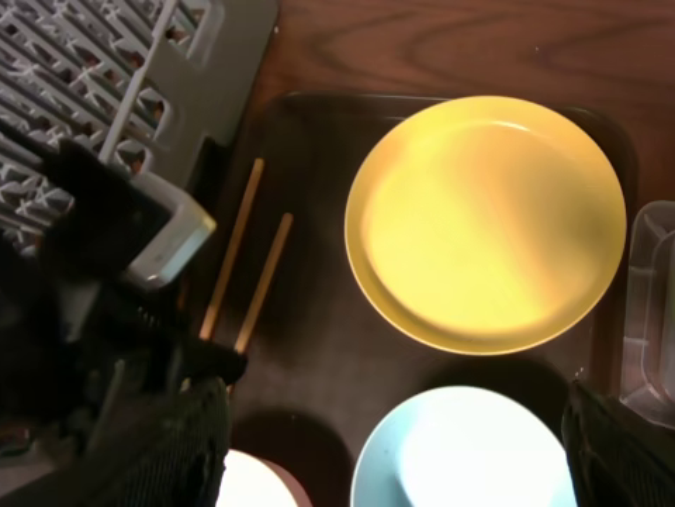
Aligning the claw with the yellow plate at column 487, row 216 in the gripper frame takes 66 mm to the right and 40 mm down.
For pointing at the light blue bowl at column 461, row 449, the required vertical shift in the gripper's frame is down.
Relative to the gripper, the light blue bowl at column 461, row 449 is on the right.
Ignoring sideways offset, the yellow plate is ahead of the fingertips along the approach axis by 233 mm.
